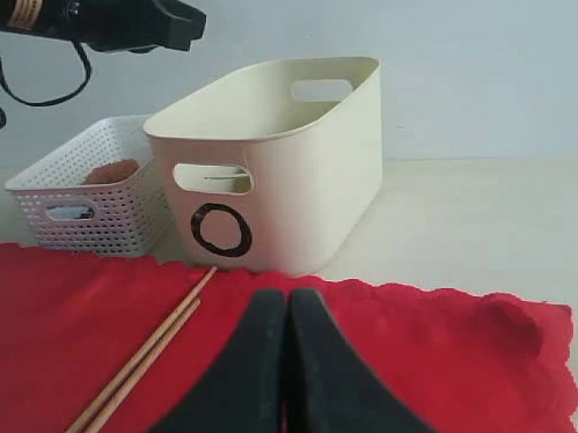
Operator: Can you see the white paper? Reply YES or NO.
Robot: NO
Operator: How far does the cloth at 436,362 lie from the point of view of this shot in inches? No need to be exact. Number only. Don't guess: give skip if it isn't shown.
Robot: 14
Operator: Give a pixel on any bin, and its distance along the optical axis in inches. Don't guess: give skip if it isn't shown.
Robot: 297,174, 17 inches
